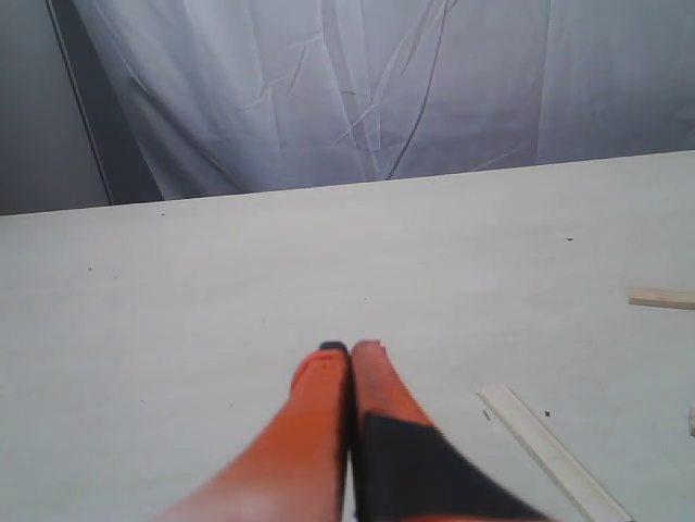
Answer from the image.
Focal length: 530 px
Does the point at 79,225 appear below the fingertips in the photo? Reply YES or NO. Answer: NO
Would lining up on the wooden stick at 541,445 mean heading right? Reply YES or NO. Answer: YES
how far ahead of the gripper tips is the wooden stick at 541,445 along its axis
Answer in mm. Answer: 165 millimetres
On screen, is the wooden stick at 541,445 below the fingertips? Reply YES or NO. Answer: YES
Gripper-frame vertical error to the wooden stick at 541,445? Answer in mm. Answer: down: 164 millimetres
